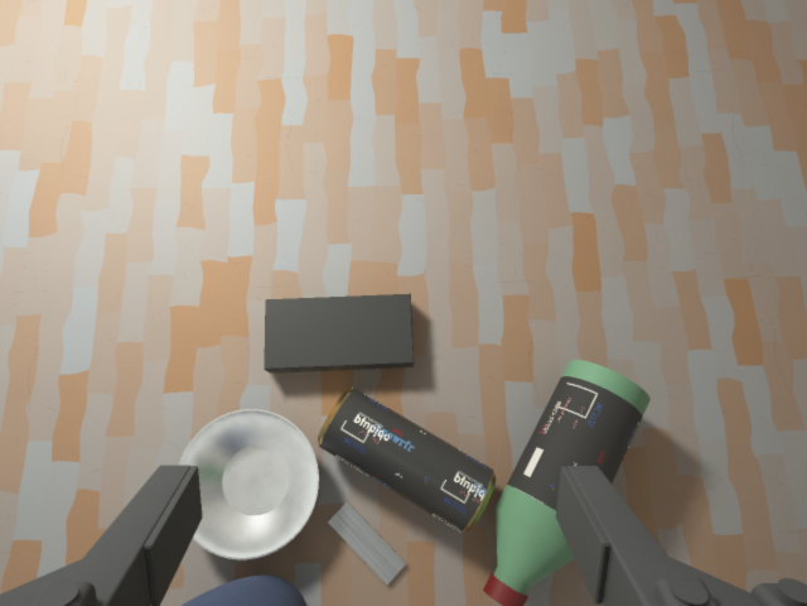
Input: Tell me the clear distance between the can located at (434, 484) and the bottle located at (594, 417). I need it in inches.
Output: approximately 0.4 inches
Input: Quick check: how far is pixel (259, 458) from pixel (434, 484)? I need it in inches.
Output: approximately 5.9 inches
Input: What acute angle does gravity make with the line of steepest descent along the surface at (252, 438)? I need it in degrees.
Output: approximately 53°
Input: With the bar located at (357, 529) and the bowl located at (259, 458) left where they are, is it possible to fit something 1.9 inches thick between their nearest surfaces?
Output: no
